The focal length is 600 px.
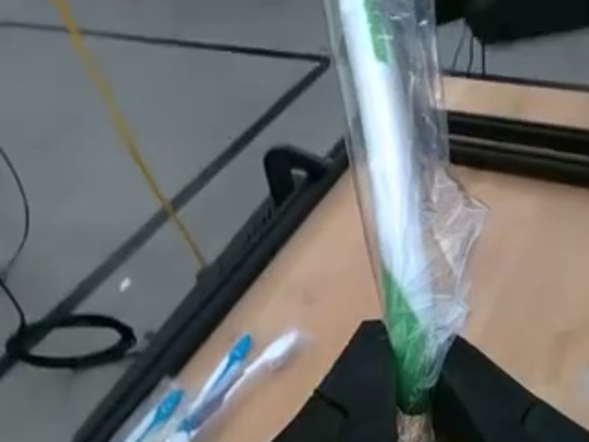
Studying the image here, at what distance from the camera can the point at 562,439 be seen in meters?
0.061

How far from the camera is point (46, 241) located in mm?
2067

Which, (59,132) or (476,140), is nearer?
(476,140)

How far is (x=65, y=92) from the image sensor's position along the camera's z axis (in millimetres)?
2973

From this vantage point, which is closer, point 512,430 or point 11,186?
point 512,430

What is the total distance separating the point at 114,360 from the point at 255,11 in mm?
2372

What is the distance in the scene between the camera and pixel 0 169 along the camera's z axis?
8.225 ft

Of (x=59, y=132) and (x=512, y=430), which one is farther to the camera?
(x=59, y=132)

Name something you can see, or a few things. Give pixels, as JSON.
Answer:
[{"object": "clear wrapper", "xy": [382, 123]}]

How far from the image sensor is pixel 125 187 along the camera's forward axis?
2.229 metres

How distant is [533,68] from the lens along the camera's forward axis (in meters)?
2.392

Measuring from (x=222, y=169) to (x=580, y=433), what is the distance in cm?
217.3

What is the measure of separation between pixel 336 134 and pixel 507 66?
0.831m

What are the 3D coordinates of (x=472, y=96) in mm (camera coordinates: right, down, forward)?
(213, -148, 694)

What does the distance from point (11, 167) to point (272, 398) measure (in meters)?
2.378

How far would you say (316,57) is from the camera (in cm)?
279.8

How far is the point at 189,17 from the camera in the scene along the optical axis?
3.461m

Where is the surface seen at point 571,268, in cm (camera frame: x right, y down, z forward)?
(22.8, 3.9, 46.7)
